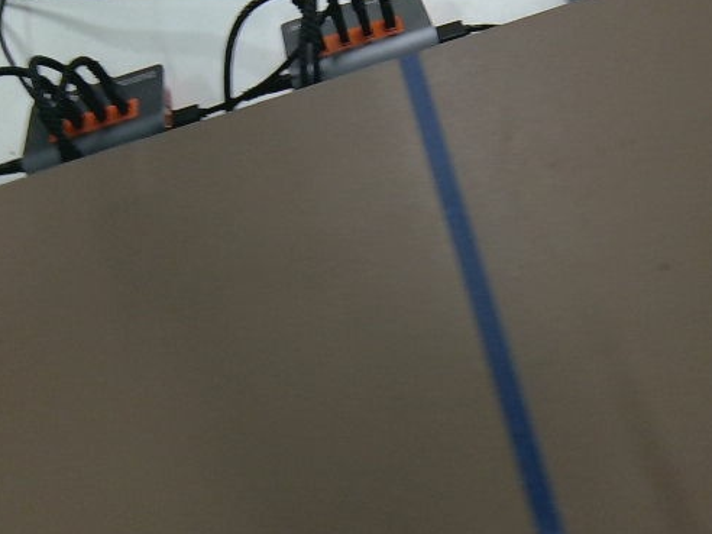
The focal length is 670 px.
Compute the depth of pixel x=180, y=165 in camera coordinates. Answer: approx. 32.5 centimetres
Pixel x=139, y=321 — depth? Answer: approx. 30.5 centimetres
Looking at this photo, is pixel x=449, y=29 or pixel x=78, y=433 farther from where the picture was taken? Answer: pixel x=449, y=29
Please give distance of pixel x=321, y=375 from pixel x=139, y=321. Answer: approx. 8.7 centimetres
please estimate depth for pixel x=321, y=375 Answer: approx. 28.4 centimetres
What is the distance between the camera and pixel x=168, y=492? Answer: approx. 28.0 centimetres
